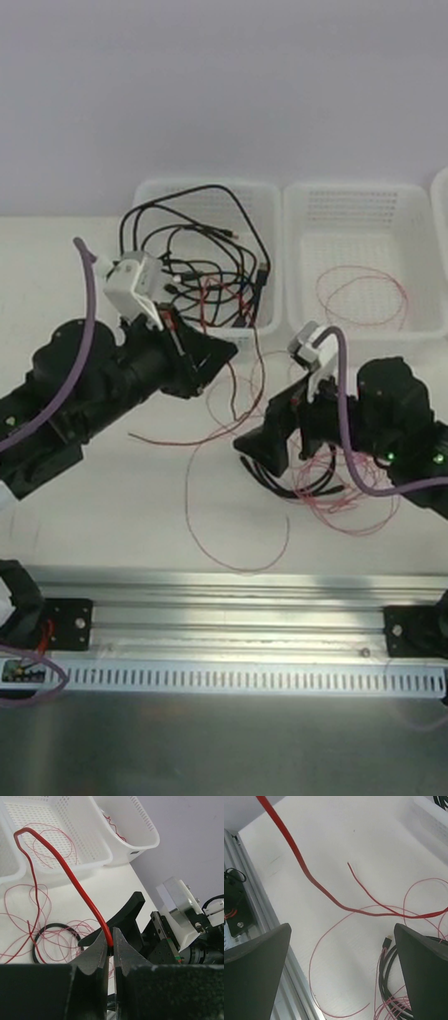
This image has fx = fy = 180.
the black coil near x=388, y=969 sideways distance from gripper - 0.079 m to the right
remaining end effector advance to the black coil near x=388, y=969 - 0.036 m
